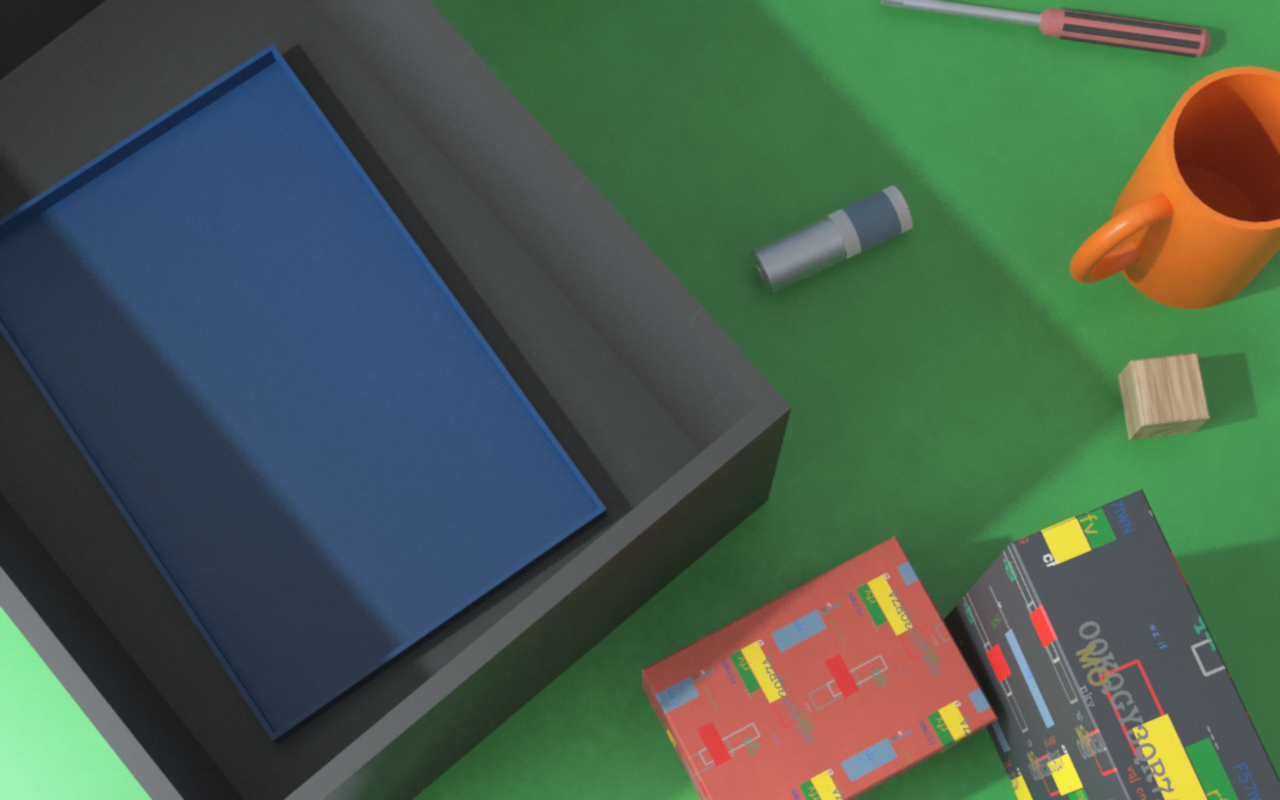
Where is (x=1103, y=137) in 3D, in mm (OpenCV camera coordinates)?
(209, -118, 1007)

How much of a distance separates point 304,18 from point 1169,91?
395mm

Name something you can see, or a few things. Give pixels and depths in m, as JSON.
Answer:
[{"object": "mug", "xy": [1222, 175], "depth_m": 0.997}, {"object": "battery", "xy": [831, 239], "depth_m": 0.974}]

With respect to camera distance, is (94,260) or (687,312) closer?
(687,312)

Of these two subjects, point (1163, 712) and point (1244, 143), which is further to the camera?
point (1244, 143)

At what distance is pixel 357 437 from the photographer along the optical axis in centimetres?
96.9

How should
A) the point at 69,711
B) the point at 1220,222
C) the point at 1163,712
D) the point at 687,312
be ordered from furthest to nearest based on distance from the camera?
the point at 69,711, the point at 1220,222, the point at 687,312, the point at 1163,712

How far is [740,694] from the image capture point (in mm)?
884

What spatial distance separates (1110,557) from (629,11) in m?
0.385

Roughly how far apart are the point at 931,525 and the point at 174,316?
1.127ft

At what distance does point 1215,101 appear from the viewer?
921mm

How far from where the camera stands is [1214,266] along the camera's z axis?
92.7 centimetres

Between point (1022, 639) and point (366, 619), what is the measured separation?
292mm

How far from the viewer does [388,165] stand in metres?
1.002

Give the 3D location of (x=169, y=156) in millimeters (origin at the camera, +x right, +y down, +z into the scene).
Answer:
(-211, -109, 1001)

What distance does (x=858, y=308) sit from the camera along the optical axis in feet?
3.242

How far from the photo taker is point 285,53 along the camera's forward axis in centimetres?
101.6

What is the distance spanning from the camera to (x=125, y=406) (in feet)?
3.193
